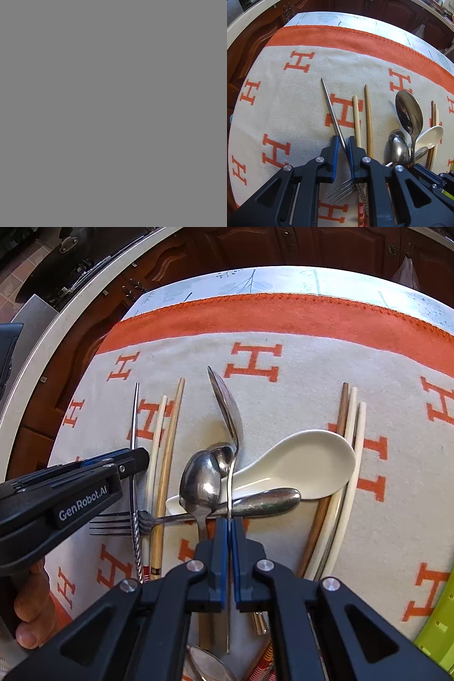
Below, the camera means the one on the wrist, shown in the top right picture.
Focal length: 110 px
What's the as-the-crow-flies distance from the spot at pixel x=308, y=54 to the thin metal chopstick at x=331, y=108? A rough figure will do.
10 centimetres
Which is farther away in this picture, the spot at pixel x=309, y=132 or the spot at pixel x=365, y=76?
The spot at pixel x=365, y=76
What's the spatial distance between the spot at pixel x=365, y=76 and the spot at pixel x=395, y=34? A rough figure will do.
18 centimetres
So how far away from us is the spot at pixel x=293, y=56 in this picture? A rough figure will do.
15 centimetres
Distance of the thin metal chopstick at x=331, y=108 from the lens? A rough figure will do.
14 centimetres
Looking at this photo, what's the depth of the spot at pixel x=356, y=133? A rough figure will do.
13 centimetres
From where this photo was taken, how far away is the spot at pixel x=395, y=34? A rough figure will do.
19 centimetres
